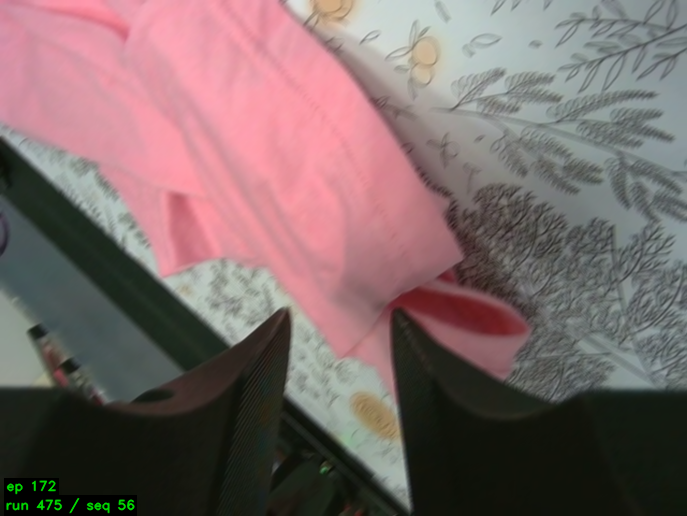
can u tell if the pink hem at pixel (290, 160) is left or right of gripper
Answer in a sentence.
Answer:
For the pink hem at pixel (290, 160), it's left.
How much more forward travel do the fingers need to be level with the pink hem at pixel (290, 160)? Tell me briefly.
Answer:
6.2 centimeters along the approach axis.
